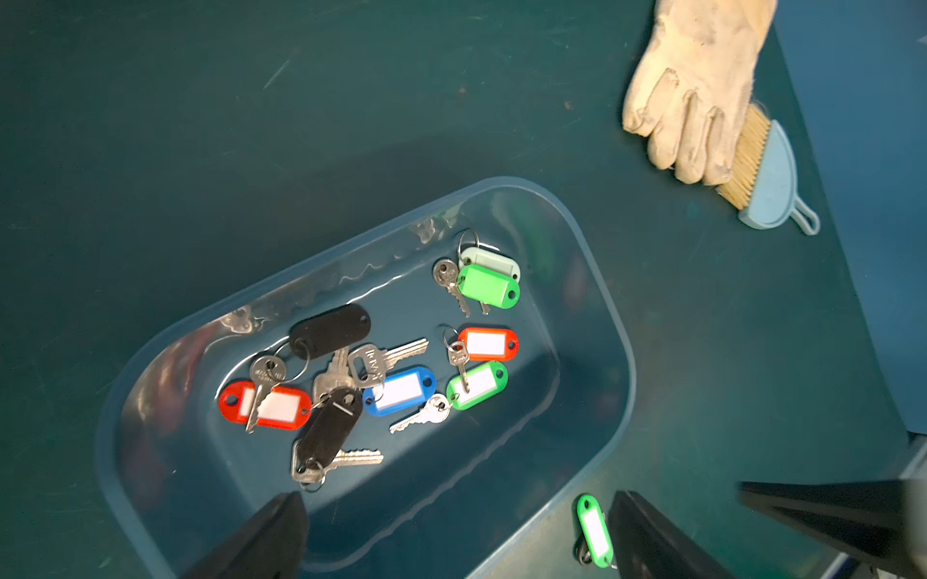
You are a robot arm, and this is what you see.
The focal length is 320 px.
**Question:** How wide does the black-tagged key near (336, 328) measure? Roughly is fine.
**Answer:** roughly 2 cm

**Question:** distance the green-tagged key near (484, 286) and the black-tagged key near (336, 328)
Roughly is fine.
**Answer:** roughly 10 cm

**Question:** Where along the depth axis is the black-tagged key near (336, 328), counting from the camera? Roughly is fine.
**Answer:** roughly 20 cm

